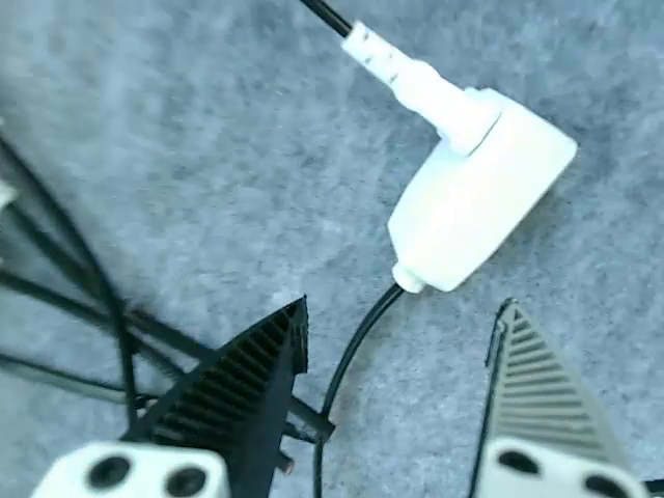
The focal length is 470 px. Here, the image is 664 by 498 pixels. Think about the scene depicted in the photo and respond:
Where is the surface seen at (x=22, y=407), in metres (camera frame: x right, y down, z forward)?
(-0.120, 0.061, 0.181)

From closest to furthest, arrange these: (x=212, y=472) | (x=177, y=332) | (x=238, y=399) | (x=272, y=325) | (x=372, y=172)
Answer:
(x=212, y=472) → (x=238, y=399) → (x=272, y=325) → (x=372, y=172) → (x=177, y=332)

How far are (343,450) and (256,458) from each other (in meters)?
0.110

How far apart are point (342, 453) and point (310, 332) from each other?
0.059 m

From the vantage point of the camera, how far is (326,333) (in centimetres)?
16.3

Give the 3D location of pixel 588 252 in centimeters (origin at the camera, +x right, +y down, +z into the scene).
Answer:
(8.0, 0.1, 14.8)

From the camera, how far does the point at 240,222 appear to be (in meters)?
0.147

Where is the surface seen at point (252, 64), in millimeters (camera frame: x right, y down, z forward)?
(-22, -50, 128)

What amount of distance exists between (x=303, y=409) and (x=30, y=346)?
0.100 meters

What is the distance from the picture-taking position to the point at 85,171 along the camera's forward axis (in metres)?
0.141

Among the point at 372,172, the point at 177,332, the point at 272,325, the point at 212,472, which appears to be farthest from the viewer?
the point at 177,332

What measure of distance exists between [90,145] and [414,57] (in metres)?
0.096

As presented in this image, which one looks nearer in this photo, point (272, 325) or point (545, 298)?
point (272, 325)

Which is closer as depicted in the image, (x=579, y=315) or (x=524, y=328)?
(x=524, y=328)

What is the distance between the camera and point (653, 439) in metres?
0.181

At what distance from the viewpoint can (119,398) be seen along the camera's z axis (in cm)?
17.7

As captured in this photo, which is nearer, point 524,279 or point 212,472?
point 212,472

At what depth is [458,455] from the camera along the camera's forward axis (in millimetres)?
187

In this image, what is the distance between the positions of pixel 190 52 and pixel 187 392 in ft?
0.292

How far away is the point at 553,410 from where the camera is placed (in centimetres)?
8.5

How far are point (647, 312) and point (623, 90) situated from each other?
0.075 m

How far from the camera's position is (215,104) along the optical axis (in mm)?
132

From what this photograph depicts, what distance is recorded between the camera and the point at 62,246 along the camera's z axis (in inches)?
5.87
